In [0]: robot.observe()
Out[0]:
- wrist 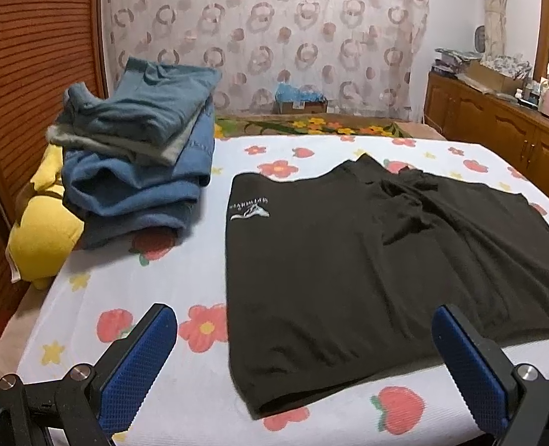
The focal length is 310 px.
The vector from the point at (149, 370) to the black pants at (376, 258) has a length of 8 inches.
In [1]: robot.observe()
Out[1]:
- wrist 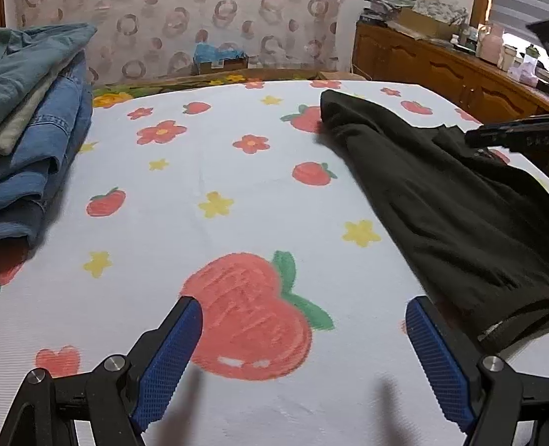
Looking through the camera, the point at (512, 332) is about 5 inches away.
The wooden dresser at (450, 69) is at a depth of 47 inches.
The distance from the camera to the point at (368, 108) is 10 inches.
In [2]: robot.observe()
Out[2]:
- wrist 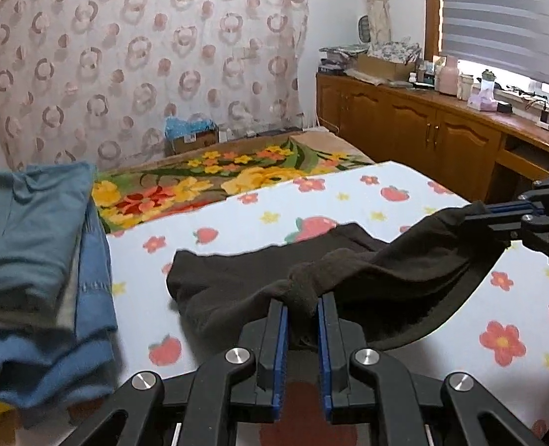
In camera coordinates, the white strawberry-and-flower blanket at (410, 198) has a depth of 17 inches.
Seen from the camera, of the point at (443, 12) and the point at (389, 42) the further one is the point at (389, 42).
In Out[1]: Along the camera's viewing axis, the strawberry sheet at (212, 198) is 8 inches out.
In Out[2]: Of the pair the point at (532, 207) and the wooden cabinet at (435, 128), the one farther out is the wooden cabinet at (435, 128).
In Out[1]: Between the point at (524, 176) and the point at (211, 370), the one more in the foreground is the point at (211, 370).
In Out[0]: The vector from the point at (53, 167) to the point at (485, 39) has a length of 94 inches.
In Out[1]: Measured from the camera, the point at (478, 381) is 2 inches away.
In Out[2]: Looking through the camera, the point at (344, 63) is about 72 inches away.
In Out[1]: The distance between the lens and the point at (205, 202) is 8 inches.
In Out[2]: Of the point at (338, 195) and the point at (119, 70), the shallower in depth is the point at (338, 195).
